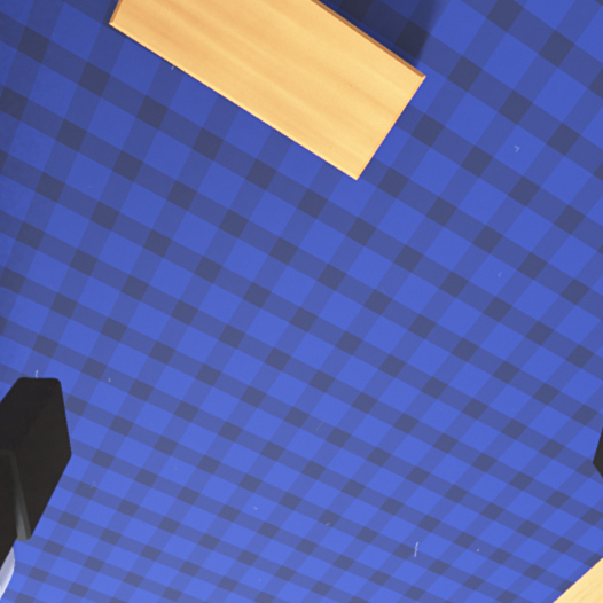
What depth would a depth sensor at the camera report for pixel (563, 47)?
The camera is 20.3 cm from pixel (563, 47).
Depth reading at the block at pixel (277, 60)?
Depth: 18.6 cm.
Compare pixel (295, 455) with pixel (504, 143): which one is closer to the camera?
Pixel (504, 143) is nearer.
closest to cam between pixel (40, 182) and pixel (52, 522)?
Pixel (40, 182) is closer.
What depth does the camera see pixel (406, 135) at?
Its depth is about 21.6 cm.
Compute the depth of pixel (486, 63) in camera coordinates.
20.6 cm, roughly.
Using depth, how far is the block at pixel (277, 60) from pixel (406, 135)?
They're about 5.6 cm apart.
